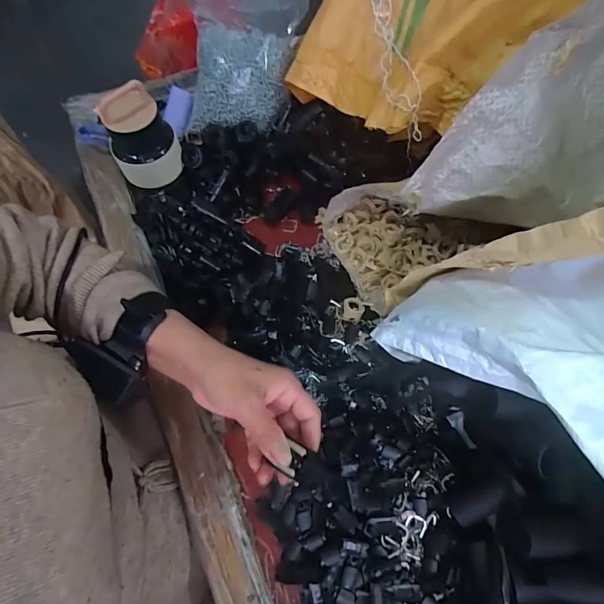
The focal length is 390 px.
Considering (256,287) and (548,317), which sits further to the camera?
(256,287)

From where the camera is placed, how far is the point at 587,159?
12.92 inches

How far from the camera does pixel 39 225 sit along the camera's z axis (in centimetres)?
32.1

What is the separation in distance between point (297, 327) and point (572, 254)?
0.258 metres

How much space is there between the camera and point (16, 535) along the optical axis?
0.194 m

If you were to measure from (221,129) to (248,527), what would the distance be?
0.466 meters

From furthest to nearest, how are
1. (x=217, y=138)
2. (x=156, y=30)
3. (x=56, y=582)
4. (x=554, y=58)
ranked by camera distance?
(x=156, y=30) > (x=217, y=138) > (x=554, y=58) > (x=56, y=582)

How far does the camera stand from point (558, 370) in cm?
27.4

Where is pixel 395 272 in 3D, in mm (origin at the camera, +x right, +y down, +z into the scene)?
(107, -34, 445)

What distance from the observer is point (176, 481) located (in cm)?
36.9

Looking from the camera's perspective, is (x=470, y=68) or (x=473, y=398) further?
(x=470, y=68)

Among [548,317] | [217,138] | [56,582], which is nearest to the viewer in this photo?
[56,582]

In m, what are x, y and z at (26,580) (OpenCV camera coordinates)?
(-0.134, 0.136, 0.189)

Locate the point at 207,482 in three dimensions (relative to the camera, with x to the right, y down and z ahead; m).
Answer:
(-0.090, 0.172, 0.370)

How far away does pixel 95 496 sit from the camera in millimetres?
238

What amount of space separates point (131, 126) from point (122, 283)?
0.206m

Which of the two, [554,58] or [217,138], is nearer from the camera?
[554,58]

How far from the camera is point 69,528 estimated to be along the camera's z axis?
0.213 metres

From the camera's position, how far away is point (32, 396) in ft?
0.742

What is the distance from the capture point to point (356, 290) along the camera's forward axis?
0.447 meters

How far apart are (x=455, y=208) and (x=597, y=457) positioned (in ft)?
0.772

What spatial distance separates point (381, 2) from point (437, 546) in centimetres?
55.3

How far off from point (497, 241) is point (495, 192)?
0.262 feet
